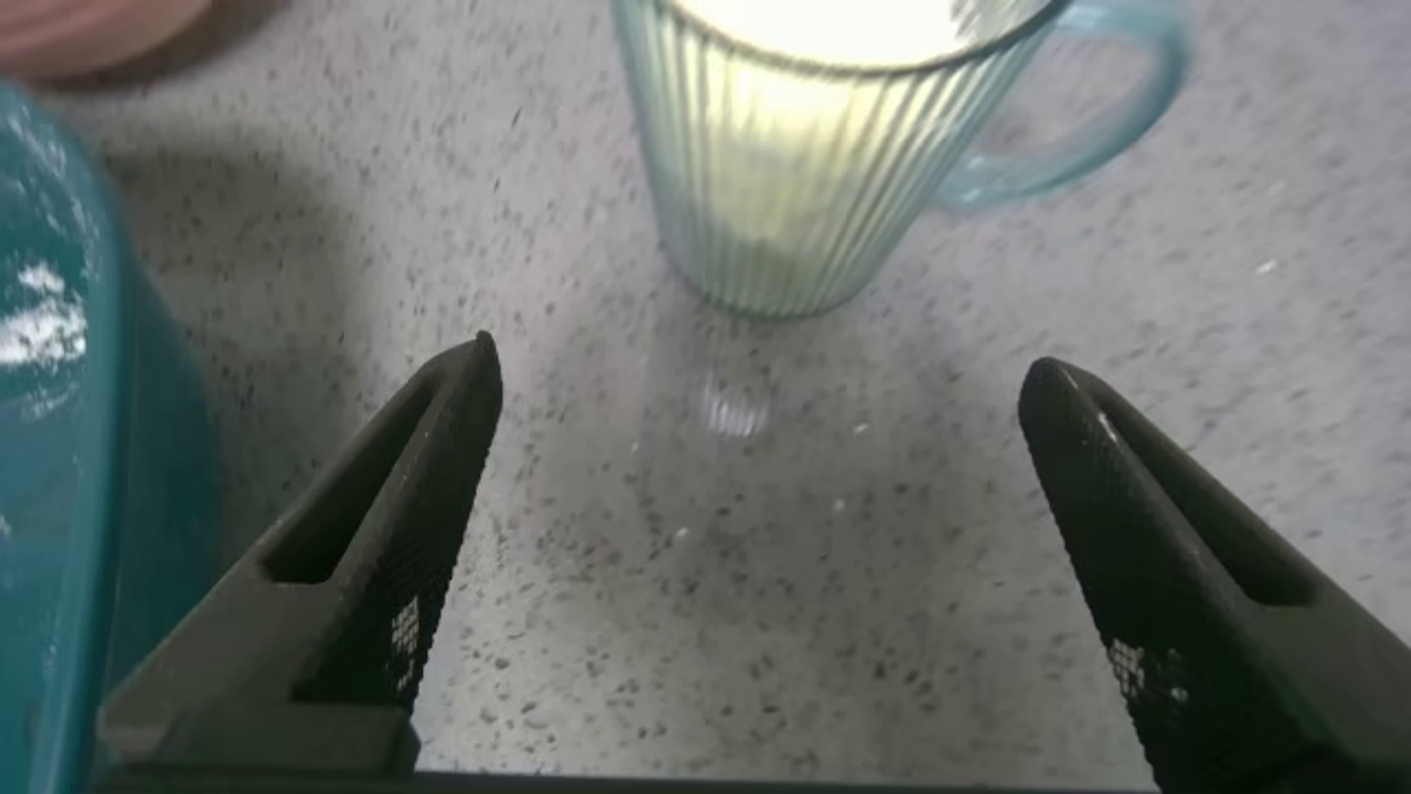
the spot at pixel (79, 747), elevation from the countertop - 0.079 metres
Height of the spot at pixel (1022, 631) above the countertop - 0.000 metres
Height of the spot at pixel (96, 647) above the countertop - 0.079 metres
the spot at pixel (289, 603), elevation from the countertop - 0.115 metres
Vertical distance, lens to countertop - 0.192 metres
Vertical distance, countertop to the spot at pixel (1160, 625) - 0.105 metres
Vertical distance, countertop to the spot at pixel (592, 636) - 0.000 metres
